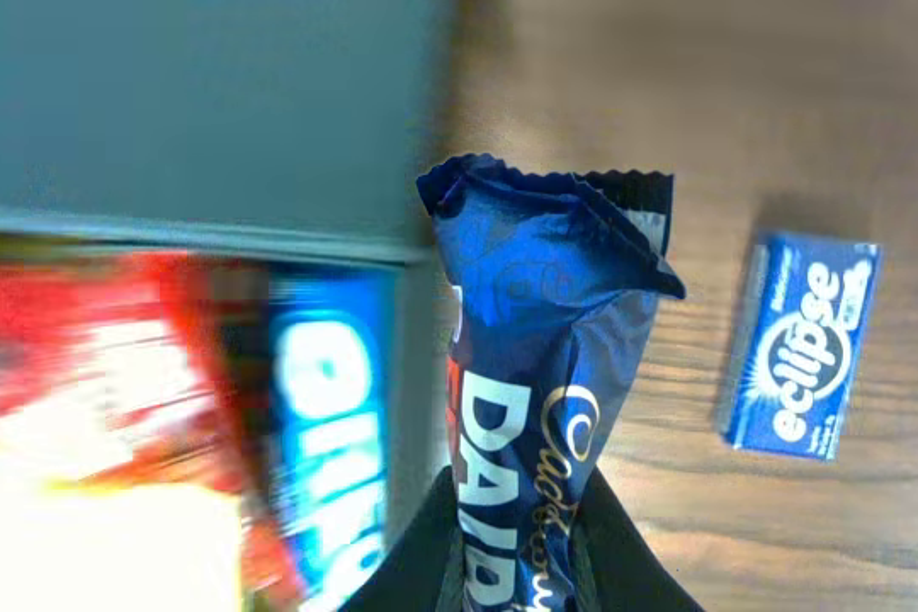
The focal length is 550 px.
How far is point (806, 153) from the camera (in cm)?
20.1
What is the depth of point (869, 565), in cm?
22.4
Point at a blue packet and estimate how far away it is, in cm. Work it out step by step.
Position in the image: (810, 288)
Edge pixels: (775, 452), (820, 237)
Apparent size = √((820 − 775)² + (452 − 237)²) = 220 px
Real size ≈ 7.6 cm
Depth = focal length × real size ÷ apparent size = 550 × 7.6 ÷ 220 = 19.0 cm
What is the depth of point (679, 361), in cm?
21.3
